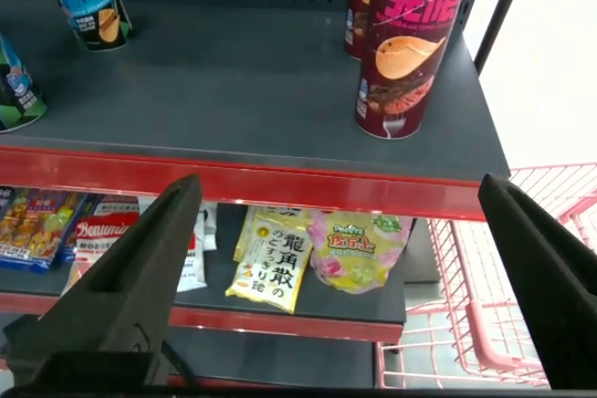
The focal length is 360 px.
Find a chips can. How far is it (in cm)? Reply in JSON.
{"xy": [98, 21], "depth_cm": 40.7}
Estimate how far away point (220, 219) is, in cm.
78.5
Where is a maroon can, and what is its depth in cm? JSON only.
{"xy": [408, 31], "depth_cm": 26.1}
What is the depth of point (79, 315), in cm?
7.3
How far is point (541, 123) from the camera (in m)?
1.807
